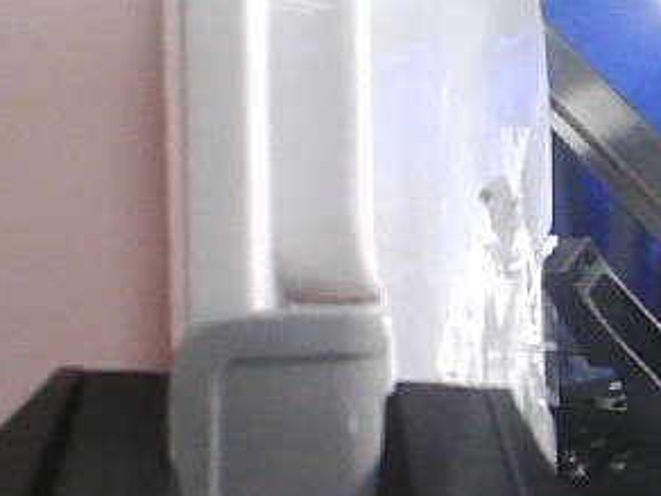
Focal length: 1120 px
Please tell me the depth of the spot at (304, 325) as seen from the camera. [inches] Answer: 4.2 inches.
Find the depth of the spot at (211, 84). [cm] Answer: About 9.8 centimetres.
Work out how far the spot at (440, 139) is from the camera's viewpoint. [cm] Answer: 18.2 centimetres from the camera.
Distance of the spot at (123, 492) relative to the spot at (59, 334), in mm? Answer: approx 36 millimetres
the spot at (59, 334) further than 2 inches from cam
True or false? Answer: true
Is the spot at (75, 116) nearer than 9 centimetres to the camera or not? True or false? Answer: false
